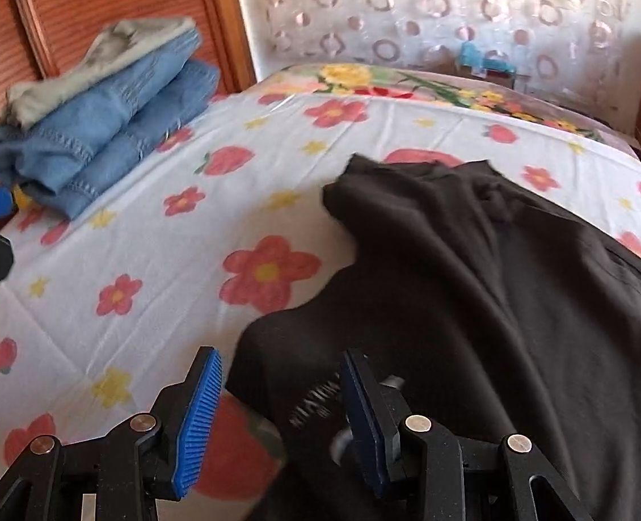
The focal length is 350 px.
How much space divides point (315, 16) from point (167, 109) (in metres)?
1.875

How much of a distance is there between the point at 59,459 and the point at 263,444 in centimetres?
9.3

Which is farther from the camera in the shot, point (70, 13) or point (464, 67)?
point (464, 67)

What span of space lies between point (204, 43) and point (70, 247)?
1.075 m

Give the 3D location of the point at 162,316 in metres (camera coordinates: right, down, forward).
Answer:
(-0.087, 0.031, 0.187)

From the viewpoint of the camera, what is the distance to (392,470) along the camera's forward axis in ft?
0.216

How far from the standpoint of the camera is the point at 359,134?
31.1cm

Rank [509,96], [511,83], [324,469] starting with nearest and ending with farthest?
[324,469], [509,96], [511,83]

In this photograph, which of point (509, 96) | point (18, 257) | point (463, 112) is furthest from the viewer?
point (509, 96)

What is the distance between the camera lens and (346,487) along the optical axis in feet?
0.358

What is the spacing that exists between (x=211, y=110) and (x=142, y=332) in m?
0.309

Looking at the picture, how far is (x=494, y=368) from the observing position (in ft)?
0.441

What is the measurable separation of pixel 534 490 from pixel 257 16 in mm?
2384

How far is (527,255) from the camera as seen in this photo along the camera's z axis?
0.188 meters

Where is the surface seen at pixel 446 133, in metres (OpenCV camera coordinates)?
(0.116, -0.115, 0.303)

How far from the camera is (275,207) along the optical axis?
0.805 feet

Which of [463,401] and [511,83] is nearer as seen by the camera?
[463,401]

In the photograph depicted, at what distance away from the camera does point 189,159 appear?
31.3 centimetres

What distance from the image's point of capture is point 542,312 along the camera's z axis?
16.1 cm

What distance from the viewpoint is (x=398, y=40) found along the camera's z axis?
1680 mm

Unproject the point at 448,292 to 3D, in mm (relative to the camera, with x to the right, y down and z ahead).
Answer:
(58, 14, 158)

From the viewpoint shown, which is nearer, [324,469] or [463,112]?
[324,469]

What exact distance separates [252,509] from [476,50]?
2.018 meters
